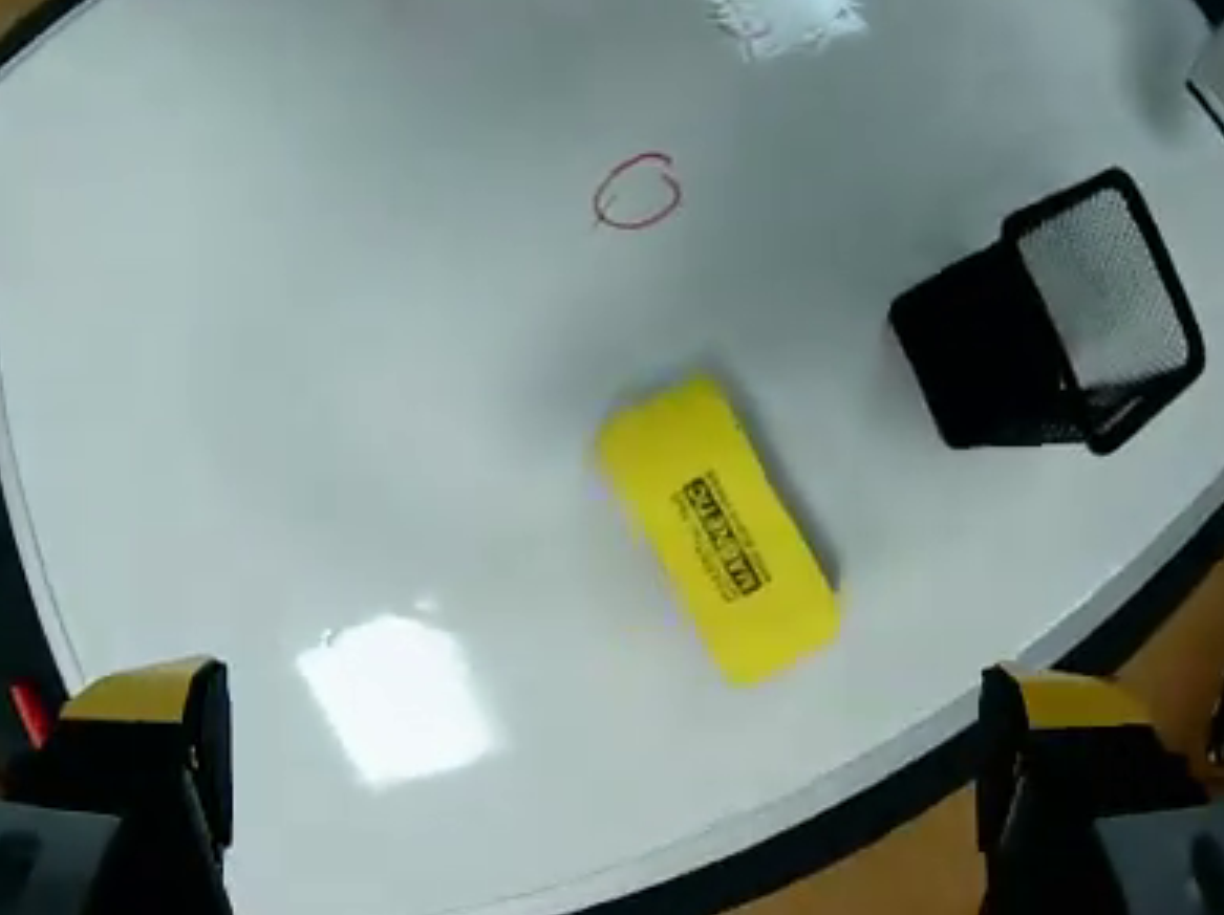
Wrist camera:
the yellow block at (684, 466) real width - 4.8 cm
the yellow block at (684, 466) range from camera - 23.1 cm
